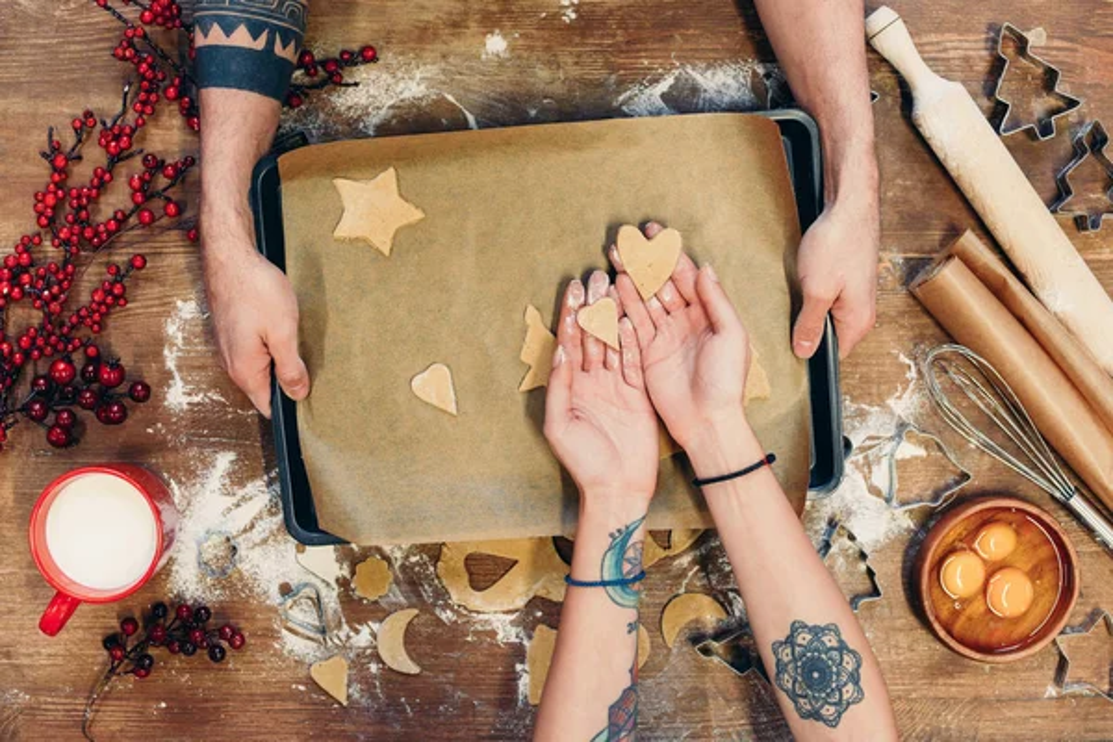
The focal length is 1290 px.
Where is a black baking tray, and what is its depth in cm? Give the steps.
Pixel: (818, 366)
Edge pixels: (273, 383), (830, 321)
Apparent size = sqrt((830 - 273)**2 + (383 - 321)**2) = 560 px
Physical size ~ 41.8 cm
Distance from the camera = focal length * physical size / apparent size = 1290 * 41.8 / 560 = 96.3 cm
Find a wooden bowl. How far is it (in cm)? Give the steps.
Pixel: (1026, 557)
Edge pixels: (980, 661), (1017, 499)
Apparent size = sqrt((1017 - 980)**2 + (661 - 499)**2) = 166 px
Physical size ~ 12.6 cm
Distance from the camera = focal length * physical size / apparent size = 1290 * 12.6 / 166 = 97.9 cm
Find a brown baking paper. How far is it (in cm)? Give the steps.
Pixel: (488, 294)
Edge pixels: (299, 420), (785, 171)
Apparent size = sqrt((785 - 299)**2 + (420 - 171)**2) = 546 px
Physical size ~ 39.6 cm
Distance from the camera = focal length * physical size / apparent size = 1290 * 39.6 / 546 = 93.6 cm
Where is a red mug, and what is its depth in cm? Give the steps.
Pixel: (102, 542)
Edge pixels: (39, 629), (151, 473)
Apparent size = sqrt((151 - 39)**2 + (629 - 473)**2) = 192 px
Physical size ~ 14.4 cm
Distance from the camera = focal length * physical size / apparent size = 1290 * 14.4 / 192 = 96.8 cm
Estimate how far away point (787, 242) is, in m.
0.929
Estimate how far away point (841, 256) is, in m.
0.912
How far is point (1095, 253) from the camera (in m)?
1.021
